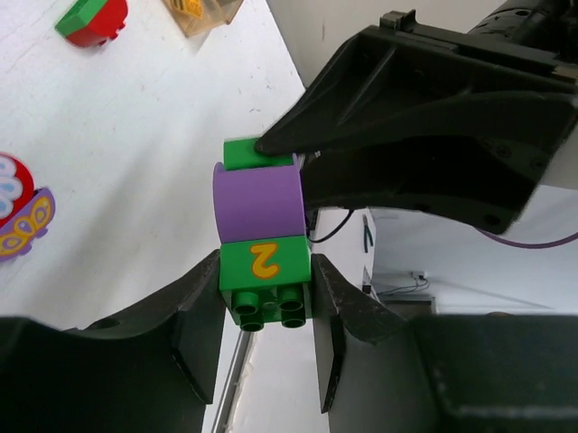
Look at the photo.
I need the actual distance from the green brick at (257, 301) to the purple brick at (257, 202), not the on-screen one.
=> approximately 0.035 m
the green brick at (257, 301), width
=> approximately 0.030 m
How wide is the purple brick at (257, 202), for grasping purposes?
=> approximately 0.031 m
